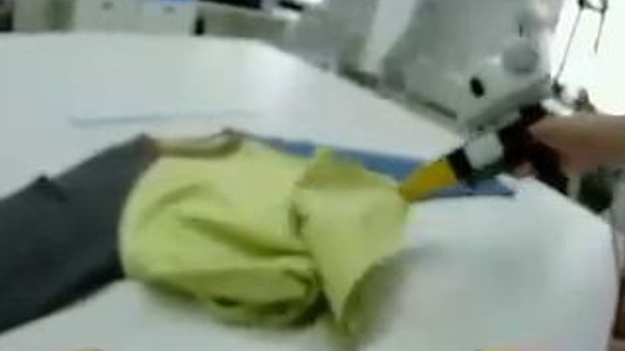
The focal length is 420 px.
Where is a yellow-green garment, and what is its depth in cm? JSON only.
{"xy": [254, 231], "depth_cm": 32.5}
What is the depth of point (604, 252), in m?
0.493
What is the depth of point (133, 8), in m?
2.162
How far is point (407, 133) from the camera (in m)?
0.748
